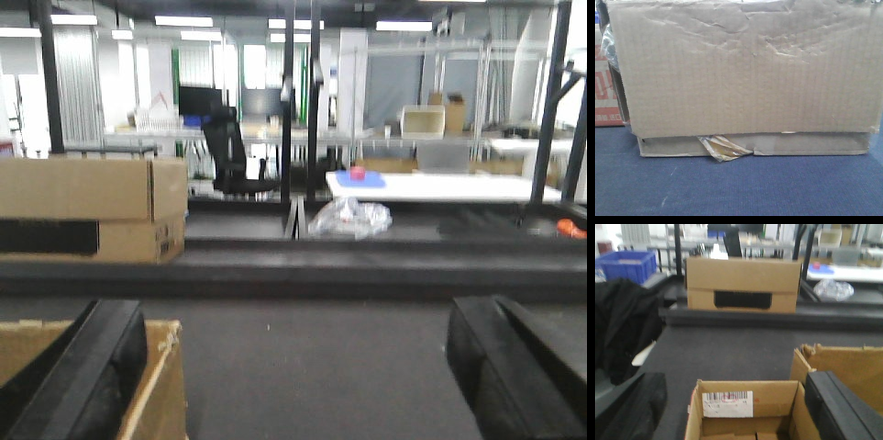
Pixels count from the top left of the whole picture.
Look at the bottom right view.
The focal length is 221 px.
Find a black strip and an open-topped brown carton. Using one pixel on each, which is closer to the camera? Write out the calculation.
Black strip: at (743, 300), depth ≈ 92.0 cm
Open-topped brown carton: at (775, 397), depth ≈ 44.3 cm
Compare the depths: 44.3 < 92.0
Answer: open-topped brown carton
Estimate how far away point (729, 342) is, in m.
0.83
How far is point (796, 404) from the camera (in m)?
0.45
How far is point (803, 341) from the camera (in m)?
0.85
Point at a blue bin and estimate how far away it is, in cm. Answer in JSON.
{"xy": [626, 264], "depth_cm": 136.3}
